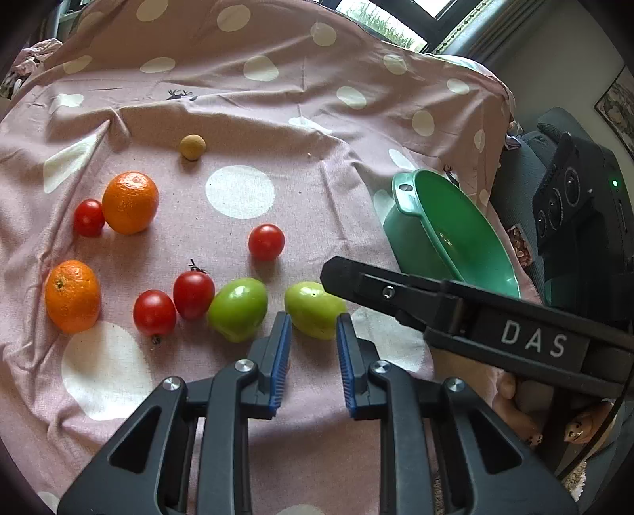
(1) To tow the tan ball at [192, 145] toward the nearer side edge of the picture, do you pull it right?
A. no
B. yes
Solution: A. no
(2) First claim: the small green fruit at [236, 313] is not nearer the camera than the tan ball. Second claim: the tan ball is not nearer the camera than the small green fruit at [236, 313]. Which is mistaken, the first claim or the second claim?
A. the first claim
B. the second claim
Solution: A. the first claim
(3) If the image were cropped to keep only x >= width / 2, would the tan ball be cut out?
A. no
B. yes
Solution: B. yes
